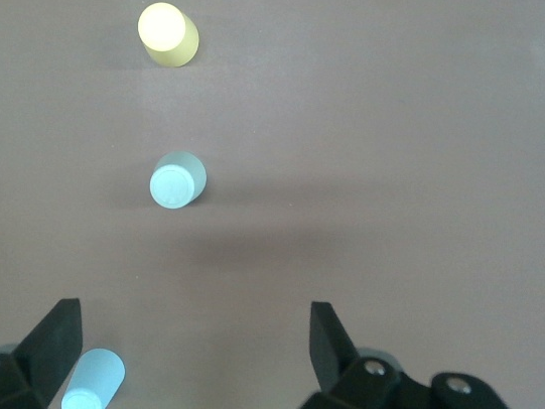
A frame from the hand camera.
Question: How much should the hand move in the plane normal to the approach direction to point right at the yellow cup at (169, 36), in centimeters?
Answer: Aligning the claw with the yellow cup at (169, 36) in the tool frame takes 5cm to the left and 18cm up.

